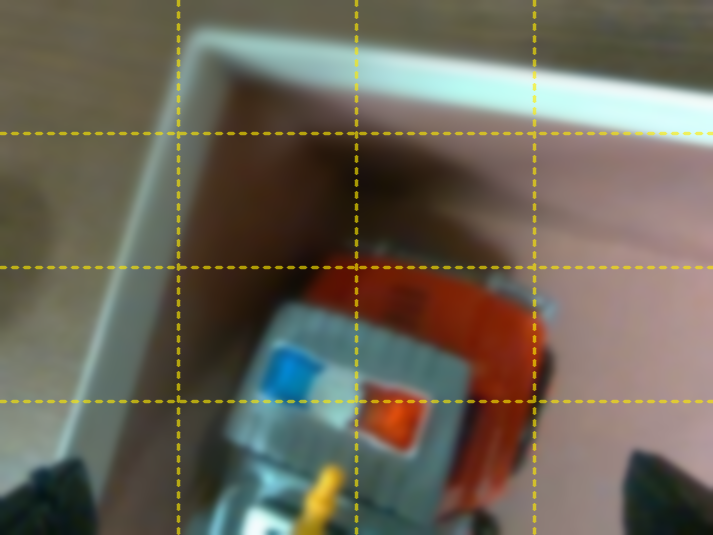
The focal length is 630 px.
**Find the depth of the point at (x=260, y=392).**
Somewhere near 11.5 centimeters.

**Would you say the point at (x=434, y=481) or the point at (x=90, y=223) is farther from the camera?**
Probably the point at (x=90, y=223).

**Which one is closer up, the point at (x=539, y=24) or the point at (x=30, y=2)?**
The point at (x=539, y=24).

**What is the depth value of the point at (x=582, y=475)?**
It's 16.2 centimeters away.

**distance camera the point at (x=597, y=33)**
Estimated at 18.0 centimeters.

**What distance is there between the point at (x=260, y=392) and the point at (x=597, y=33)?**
About 14.1 centimeters apart.

